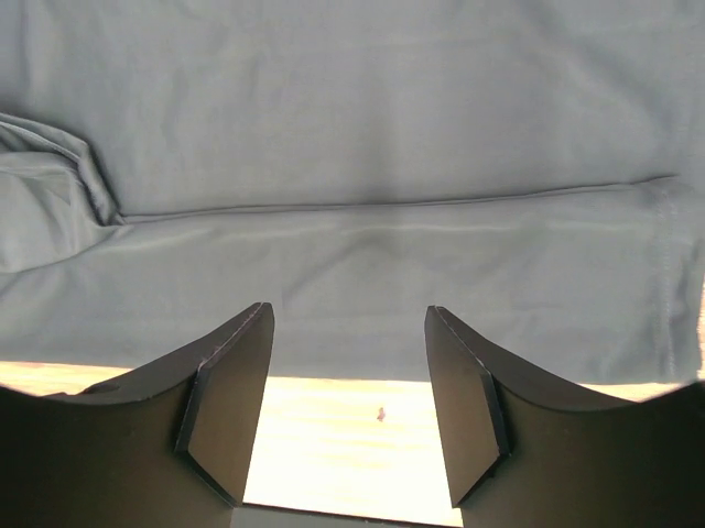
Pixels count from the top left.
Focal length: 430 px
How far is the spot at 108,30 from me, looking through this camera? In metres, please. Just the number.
0.295
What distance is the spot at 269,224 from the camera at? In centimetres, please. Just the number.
29.8
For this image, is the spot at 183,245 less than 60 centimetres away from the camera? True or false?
true
